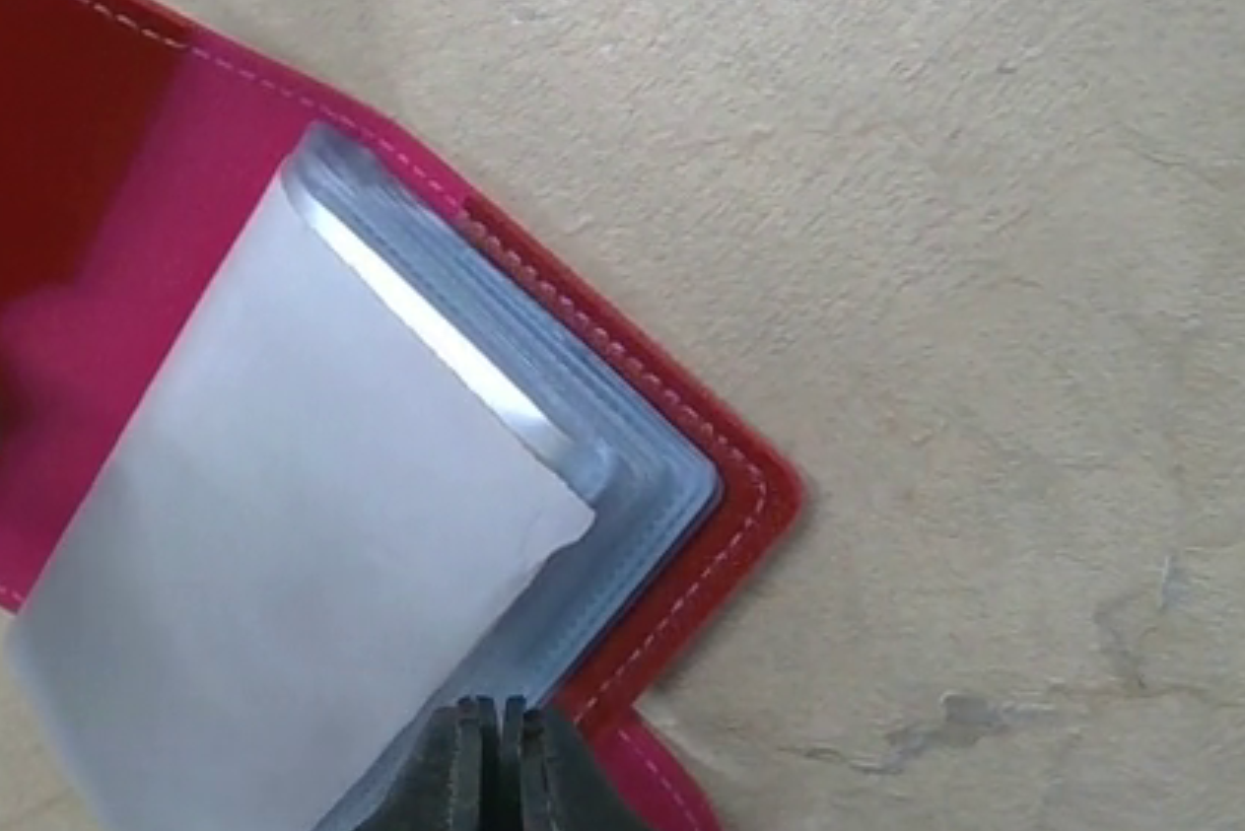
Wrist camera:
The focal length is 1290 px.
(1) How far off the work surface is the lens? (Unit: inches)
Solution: Around 6.0 inches.
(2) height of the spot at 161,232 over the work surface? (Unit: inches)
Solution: Around 0.6 inches.
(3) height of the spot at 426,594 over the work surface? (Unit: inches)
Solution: Around 0.8 inches.
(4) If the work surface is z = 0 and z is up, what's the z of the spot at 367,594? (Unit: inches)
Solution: Around 0.8 inches.
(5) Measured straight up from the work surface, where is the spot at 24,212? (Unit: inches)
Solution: Around 1.1 inches.
